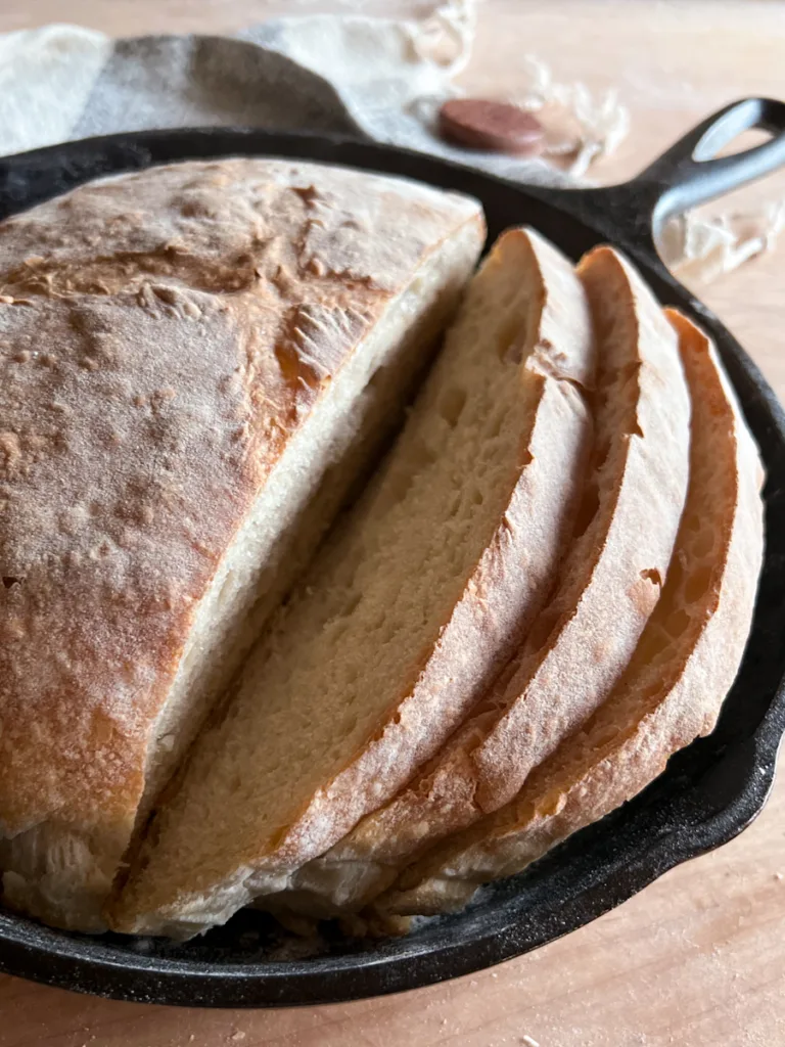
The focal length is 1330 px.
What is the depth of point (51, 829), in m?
0.32
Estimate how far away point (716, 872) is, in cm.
36.6
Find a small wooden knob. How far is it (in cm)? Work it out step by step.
Position in the image: (491, 126)
Endpoints: (439, 116), (543, 137)
Span in the image = sqrt((543 - 439)^2 + (137 - 116)^2) = 106 px
Physical span ≈ 4.4 cm
Depth = focal length * physical span / span in the image = 1330 * 4.4 / 106 = 55.2 cm
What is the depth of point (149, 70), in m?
0.54
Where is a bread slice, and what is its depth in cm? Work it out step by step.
Position in the image: (393, 606)
Endpoints: (188, 930), (581, 287)
Span in the image = sqrt((581 - 188)^2 + (930 - 287)^2) = 754 px
Physical span ≈ 19.7 cm
Depth = focal length * physical span / span in the image = 1330 * 19.7 / 754 = 34.7 cm
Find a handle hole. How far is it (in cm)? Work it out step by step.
Position in the image: (733, 144)
Endpoints: (692, 157), (772, 134)
Span in the image = sqrt((772 - 692)^2 + (157 - 134)^2) = 83 px
Physical span ≈ 3.7 cm
Depth = focal length * physical span / span in the image = 1330 * 3.7 / 83 = 59.3 cm
